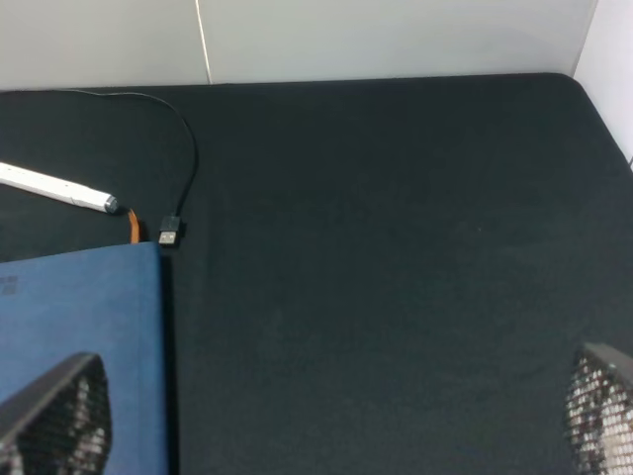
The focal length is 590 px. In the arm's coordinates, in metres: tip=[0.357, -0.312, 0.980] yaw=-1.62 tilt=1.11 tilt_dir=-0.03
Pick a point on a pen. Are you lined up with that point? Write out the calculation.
Pen: pixel (54, 189)
Spot straight below the gripper: below the picture
Error right in the picture ≈ -0.227 m
Error up in the picture ≈ 0.306 m
Picture right, in the arm's axes = (cos(yaw), sin(yaw)) = (cos(-1.62), sin(-1.62)) = (-0.049, -0.999)
Picture up, in the arm's axes = (-sin(yaw), cos(yaw)) = (0.999, -0.049)
Move = error right × picture right + error up × picture up = -0.227 × (-0.049, -0.999) + 0.306 × (0.999, -0.049) = (0.317, 0.212) m
Goal = tip + move = (0.357, -0.312) + (0.317, 0.212) = (0.674, -0.100) m
Length of the move = √(0.317² + 0.212²) = 0.381 m
Lined up (within 0.02 m)? 0.381 ≥ 0.02, so no
